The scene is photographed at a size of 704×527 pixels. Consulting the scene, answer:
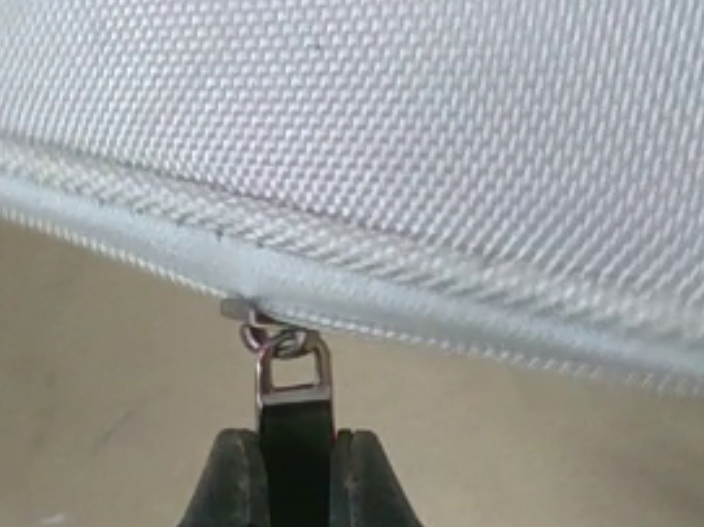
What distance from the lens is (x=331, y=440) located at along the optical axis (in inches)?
5.19

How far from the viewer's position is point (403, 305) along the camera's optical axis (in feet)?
0.398

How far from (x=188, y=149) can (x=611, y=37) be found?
51mm

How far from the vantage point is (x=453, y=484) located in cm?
21.9

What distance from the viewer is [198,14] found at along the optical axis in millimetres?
136

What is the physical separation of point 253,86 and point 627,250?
4.8 centimetres

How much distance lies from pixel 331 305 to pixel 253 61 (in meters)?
0.030

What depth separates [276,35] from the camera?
0.131m

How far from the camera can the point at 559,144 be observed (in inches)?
4.48

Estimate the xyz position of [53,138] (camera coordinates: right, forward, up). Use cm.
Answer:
(-3.9, 14.6, 1.6)

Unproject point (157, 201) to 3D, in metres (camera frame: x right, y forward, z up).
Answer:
(-0.024, 0.137, 0.007)

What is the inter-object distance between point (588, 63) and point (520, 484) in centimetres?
11.7

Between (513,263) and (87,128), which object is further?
(87,128)

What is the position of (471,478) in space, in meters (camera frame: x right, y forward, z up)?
(0.023, 0.217, -0.042)

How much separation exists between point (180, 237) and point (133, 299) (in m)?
0.128

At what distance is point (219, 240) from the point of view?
13.2cm

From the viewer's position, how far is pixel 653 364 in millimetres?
111

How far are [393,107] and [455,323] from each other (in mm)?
24

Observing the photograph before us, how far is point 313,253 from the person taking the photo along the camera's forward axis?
12.6 cm
